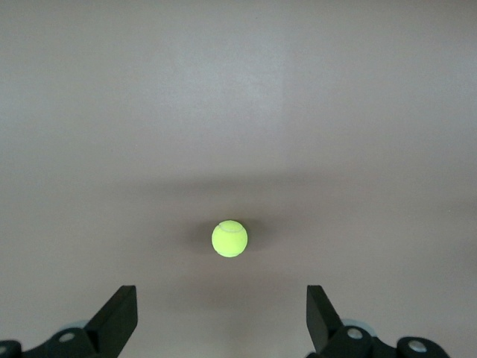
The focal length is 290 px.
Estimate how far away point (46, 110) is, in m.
0.48
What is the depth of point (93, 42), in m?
0.46
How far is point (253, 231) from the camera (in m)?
0.54
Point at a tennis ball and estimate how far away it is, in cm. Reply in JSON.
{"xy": [229, 235], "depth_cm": 48.2}
